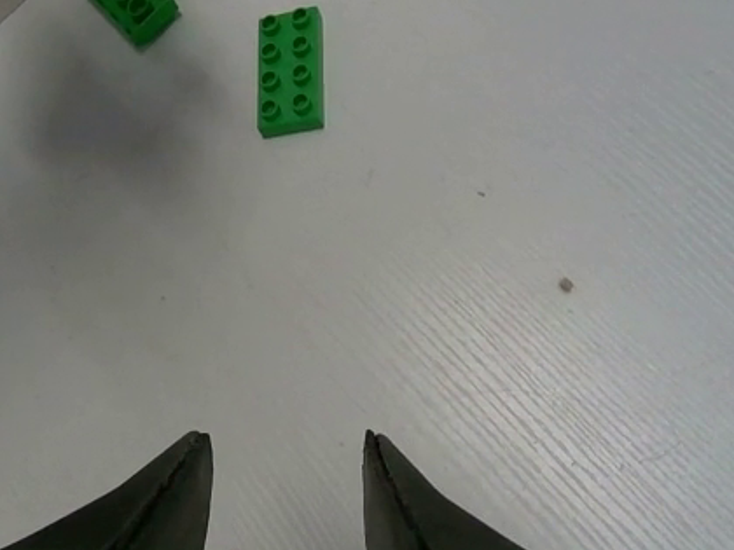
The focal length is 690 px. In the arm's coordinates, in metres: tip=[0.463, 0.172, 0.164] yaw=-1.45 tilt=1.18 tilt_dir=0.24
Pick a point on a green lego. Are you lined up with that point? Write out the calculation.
Green lego: at (289, 105)
Going straight down, the gripper lands at: (395, 504)
Gap right in the image ≈ -0.045 m
Gap up in the image ≈ 0.189 m
Image right, in the arm's axes = (cos(yaw), sin(yaw)) = (cos(-1.45), sin(-1.45)) = (0.121, -0.993)
Image up, in the arm's axes = (-sin(yaw), cos(yaw)) = (0.993, 0.121)
Move = gap right × image right + gap up × image up = -0.045 × (0.121, -0.993) + 0.189 × (0.993, 0.121) = (0.182, 0.068) m
New position = tip + move = (0.463, 0.172) + (0.182, 0.068) = (0.645, 0.240) m
Length of the move = √(0.182² + 0.068²) = 0.194 m
Lined up (within 0.02 m)? 0.194 ≥ 0.02, so no
